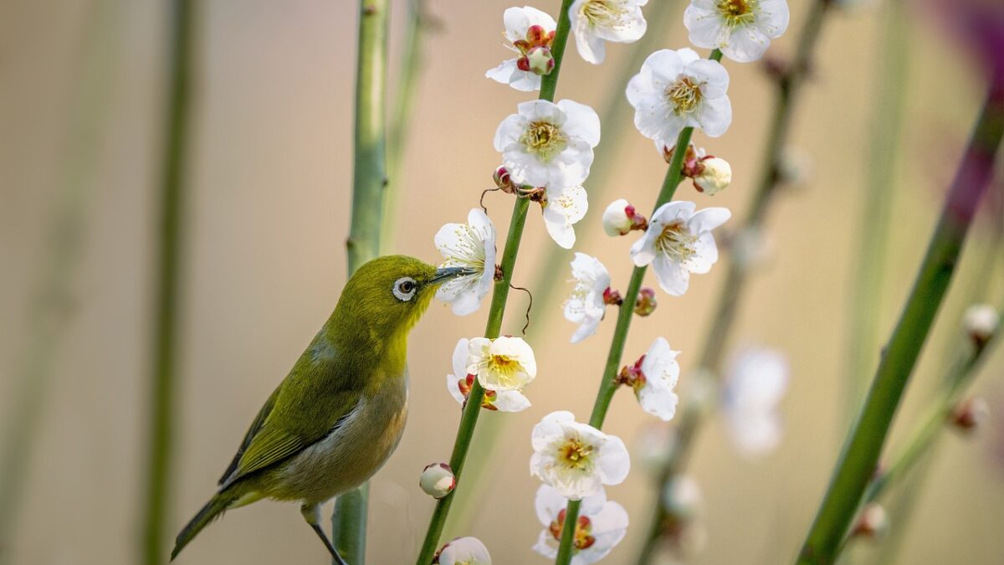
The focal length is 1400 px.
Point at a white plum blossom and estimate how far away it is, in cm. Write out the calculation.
Location: (679, 96)
Edge pixels: (627, 100), (726, 94)
Apparent size = √((726 − 627)² + (100 − 94)²) = 99 px
Actual size ≈ 2.6 cm
Distance = focal length × actual size / apparent size = 1400 × 2.6 / 99 = 36.8 cm
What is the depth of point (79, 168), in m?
0.551
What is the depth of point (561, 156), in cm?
36.2
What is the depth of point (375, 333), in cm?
49.6
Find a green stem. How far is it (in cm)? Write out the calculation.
Location: (622, 339)
Edge pixels: (554, 560), (714, 53)
Apparent size = √((714 − 554)² + (560 − 53)²) = 532 px
Actual size ≈ 13.9 cm
Distance = focal length × actual size / apparent size = 1400 × 13.9 / 532 = 36.6 cm
